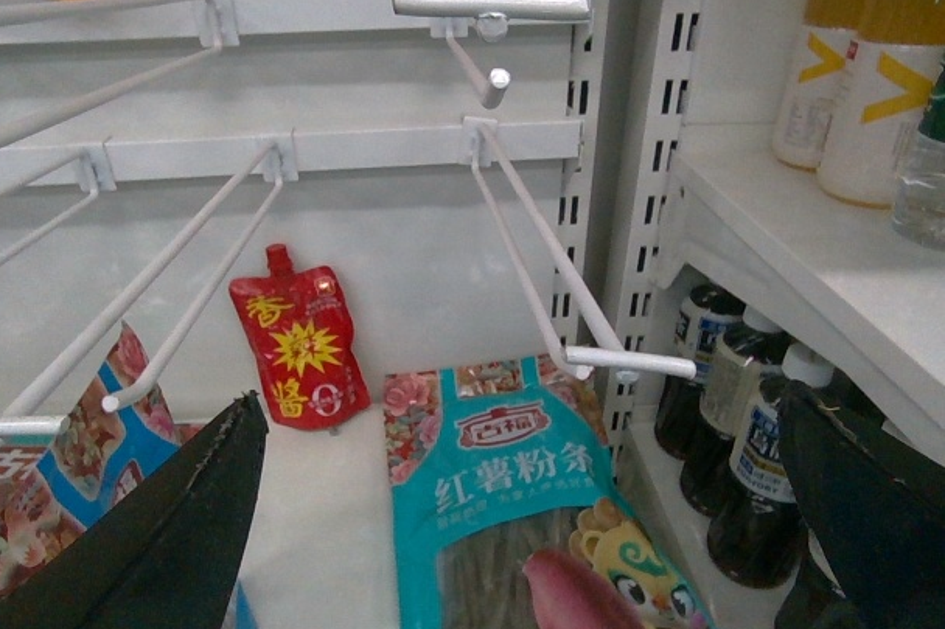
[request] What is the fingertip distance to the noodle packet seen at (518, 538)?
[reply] 13.8 inches
